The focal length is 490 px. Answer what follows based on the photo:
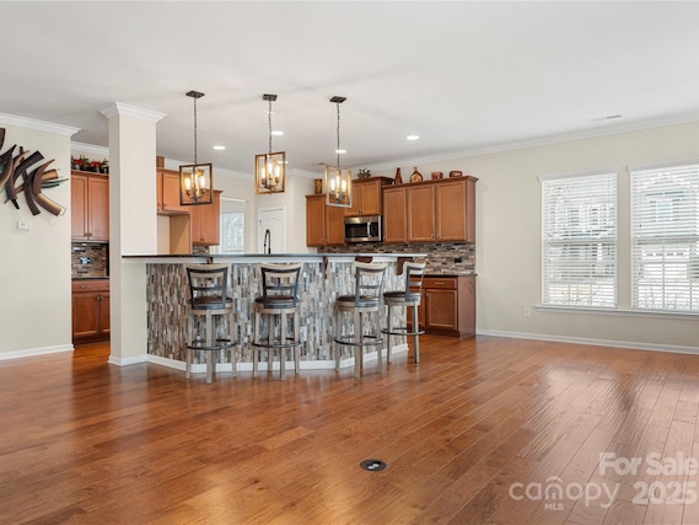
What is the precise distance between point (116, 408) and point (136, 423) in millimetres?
446

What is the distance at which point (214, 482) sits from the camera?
93.3 inches

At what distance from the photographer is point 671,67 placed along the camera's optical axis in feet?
14.0

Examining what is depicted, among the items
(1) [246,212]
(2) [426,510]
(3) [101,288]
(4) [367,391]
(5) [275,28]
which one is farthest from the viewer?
(1) [246,212]

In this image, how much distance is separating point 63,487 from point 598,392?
150 inches

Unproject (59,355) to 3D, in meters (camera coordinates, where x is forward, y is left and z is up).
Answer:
(5.52, 3.36, -1.08)

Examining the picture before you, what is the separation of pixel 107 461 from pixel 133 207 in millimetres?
3232

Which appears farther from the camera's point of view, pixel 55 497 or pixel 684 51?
pixel 684 51

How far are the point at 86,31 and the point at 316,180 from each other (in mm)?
5968

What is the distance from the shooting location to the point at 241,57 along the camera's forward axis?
388 cm

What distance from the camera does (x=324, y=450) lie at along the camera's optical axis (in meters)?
2.79

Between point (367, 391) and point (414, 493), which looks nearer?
point (414, 493)

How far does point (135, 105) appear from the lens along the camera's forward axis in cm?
498

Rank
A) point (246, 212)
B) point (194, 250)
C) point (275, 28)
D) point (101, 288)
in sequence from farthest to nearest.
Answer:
1. point (246, 212)
2. point (194, 250)
3. point (101, 288)
4. point (275, 28)

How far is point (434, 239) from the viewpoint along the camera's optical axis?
7428 millimetres

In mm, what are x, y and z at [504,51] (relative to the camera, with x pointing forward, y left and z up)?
(3876, -1219, 1667)

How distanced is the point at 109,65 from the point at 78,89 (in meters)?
0.76

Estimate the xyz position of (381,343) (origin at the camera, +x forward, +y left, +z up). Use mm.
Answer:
(4775, -311, -794)

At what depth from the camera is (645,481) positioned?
2426mm

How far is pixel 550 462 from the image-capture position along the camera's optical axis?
264cm

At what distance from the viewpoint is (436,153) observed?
759cm

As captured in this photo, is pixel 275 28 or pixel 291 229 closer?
pixel 275 28

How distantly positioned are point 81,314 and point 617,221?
6904mm
